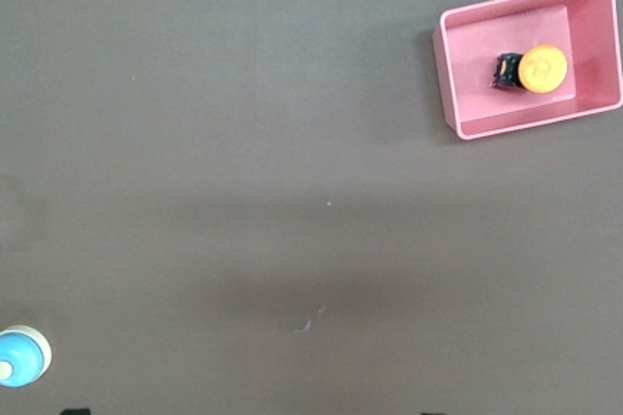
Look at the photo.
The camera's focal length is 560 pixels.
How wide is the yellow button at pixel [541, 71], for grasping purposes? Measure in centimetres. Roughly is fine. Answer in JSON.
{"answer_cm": 4}
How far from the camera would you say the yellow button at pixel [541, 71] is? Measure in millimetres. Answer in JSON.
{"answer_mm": 457}
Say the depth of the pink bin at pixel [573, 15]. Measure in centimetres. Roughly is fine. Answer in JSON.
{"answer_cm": 51}
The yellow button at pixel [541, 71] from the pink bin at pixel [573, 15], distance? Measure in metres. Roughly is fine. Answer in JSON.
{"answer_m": 0.10}
